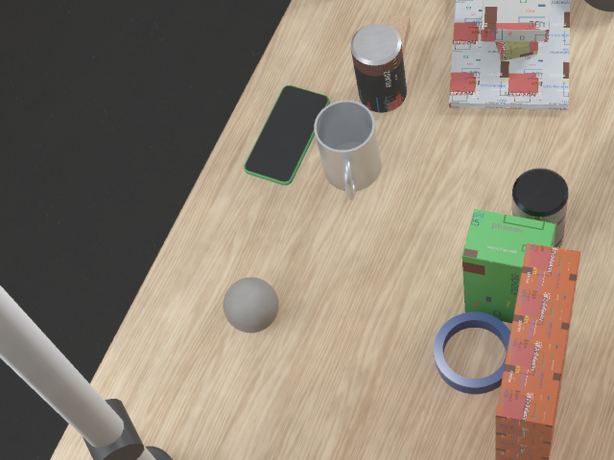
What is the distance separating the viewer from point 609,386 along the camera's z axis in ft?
4.794

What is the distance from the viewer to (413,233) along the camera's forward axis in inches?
62.55

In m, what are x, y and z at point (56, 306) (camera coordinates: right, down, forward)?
(-0.495, 0.150, 2.420)

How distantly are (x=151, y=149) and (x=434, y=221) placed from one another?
109.3 cm

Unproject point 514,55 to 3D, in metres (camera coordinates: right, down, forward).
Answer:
(0.282, -0.238, 1.668)

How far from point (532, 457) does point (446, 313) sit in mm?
300

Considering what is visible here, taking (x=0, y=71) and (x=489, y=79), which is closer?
(x=489, y=79)

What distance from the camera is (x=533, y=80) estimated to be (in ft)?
5.433

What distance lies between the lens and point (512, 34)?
1643 mm

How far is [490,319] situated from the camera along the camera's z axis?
4.904 ft

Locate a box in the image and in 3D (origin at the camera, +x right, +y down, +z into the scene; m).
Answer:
(498, 260), at (0.214, 0.034, 1.373)

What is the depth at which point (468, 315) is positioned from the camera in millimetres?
1501

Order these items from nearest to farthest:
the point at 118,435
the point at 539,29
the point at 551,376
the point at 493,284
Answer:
the point at 551,376 < the point at 118,435 < the point at 493,284 < the point at 539,29

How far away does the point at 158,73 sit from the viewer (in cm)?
264.4

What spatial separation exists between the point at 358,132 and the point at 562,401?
0.444 m

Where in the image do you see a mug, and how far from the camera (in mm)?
[344,134], 1641 mm

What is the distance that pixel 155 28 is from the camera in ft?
8.859

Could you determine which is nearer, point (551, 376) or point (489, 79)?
point (551, 376)

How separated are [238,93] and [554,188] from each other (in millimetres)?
1242
